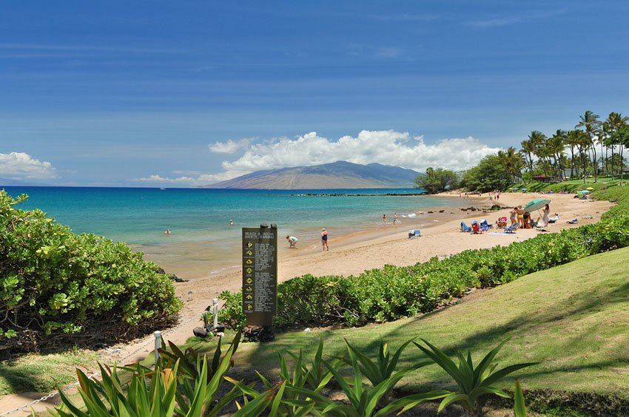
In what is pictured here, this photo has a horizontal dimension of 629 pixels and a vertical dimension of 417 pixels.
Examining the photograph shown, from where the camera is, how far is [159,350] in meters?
3.99

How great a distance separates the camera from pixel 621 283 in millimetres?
5023

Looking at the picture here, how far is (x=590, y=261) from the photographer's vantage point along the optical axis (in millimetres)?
6875

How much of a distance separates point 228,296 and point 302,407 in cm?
520

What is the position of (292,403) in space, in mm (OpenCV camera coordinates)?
(-144, 1284, 2719)

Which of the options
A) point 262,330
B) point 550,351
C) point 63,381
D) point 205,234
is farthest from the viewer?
point 205,234

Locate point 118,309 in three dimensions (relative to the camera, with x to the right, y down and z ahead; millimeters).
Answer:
(-3333, 1720, 7031)

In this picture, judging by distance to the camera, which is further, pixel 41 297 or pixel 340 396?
pixel 41 297

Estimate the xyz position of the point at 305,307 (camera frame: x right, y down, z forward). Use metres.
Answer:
(-0.16, 1.71, 7.11)

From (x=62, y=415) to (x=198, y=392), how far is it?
792 mm

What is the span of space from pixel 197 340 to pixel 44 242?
8.70 feet

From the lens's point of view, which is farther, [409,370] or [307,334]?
[307,334]

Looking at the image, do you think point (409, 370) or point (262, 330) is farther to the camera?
point (262, 330)

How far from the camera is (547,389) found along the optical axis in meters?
2.99

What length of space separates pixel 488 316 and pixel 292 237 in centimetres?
2005

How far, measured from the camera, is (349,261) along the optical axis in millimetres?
15367

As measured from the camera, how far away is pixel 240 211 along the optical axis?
2566 inches

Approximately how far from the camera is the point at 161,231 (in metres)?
35.4

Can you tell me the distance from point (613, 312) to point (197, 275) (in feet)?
50.2

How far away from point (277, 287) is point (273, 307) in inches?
14.7

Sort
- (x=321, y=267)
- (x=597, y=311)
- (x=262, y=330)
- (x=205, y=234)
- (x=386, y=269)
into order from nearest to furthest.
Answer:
(x=597, y=311)
(x=262, y=330)
(x=386, y=269)
(x=321, y=267)
(x=205, y=234)

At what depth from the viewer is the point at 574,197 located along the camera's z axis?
2093 inches

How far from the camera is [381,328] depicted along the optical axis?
19.3ft
